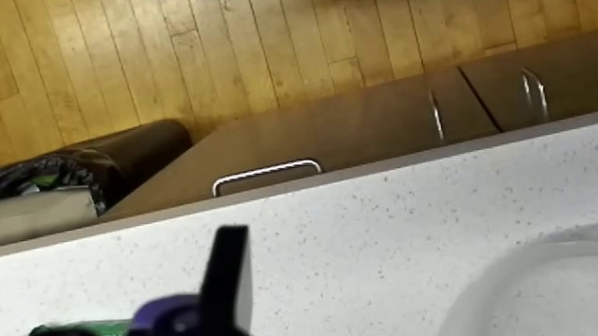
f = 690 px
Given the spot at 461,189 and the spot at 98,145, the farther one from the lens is the spot at 98,145.
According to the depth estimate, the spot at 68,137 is 1.48 metres from the camera.
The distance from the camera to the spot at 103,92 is 1.44 metres.
